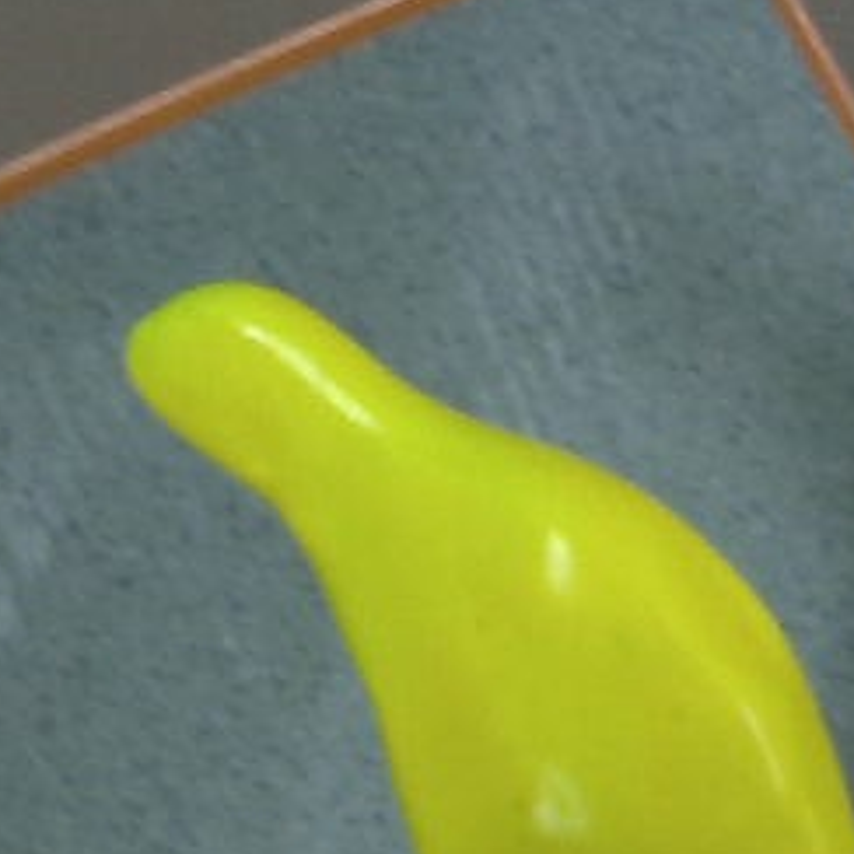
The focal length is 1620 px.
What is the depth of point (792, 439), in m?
0.22
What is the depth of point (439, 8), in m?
0.21
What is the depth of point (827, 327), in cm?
22.0
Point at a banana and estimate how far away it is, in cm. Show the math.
Pixel: (603, 729)
Endpoints: (390, 748), (732, 572)
Apparent size = √((732 - 390)² + (748 - 572)²) = 385 px
True size ≈ 3.5 cm
Distance from the camera = focal length · true size / apparent size = 1620 · 3.5 / 385 = 14.7 cm
